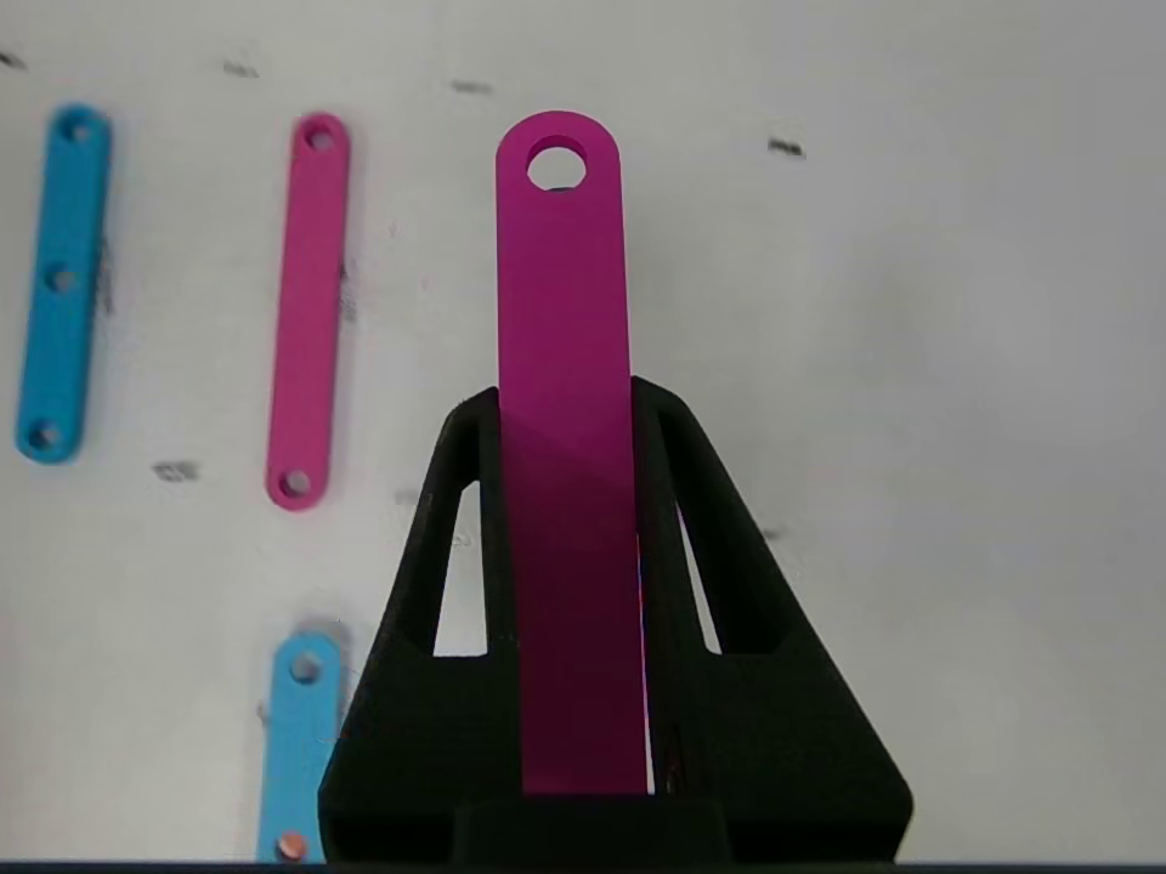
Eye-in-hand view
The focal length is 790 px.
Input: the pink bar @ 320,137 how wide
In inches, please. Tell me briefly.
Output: From the image, the width of the pink bar @ 320,137 is estimated at 0.7 inches.
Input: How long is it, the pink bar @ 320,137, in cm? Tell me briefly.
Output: Physically, the pink bar @ 320,137 is about 12.8 centimeters in length.
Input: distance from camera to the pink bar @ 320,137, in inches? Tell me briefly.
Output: From where the picture was taken, the pink bar @ 320,137 is about 10.2 inches away.
